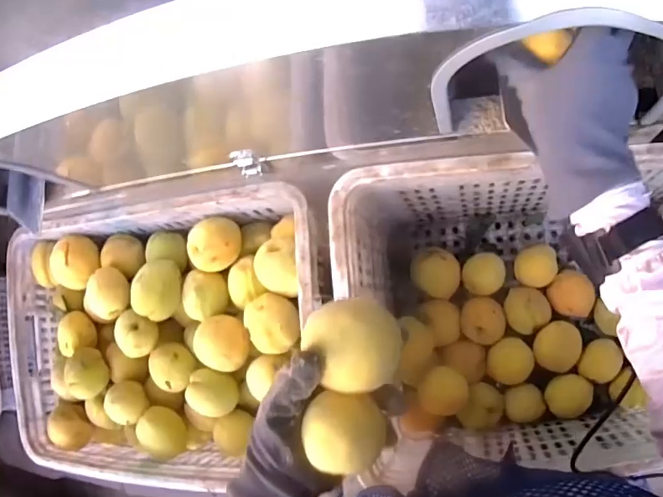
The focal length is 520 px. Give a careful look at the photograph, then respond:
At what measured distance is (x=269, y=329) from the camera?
0.600m

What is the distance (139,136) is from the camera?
0.683m

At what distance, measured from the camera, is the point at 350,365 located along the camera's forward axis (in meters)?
0.351

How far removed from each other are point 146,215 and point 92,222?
112 mm

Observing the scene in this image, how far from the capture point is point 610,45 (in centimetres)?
31.1

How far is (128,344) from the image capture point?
2.171ft

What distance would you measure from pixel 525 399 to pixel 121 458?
1.973 feet

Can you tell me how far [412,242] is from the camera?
811 millimetres

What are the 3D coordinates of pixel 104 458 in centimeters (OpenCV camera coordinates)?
(-35.7, 30.2, 67.2)

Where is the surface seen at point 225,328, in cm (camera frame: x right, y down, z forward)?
(-13.7, 9.9, 63.8)

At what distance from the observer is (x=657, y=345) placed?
0.297 metres

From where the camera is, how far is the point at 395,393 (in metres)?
0.375

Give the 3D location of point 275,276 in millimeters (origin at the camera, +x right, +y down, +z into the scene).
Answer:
(-68, 33, 617)

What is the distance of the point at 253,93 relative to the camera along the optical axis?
651 mm

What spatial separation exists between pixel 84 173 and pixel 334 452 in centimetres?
57.4
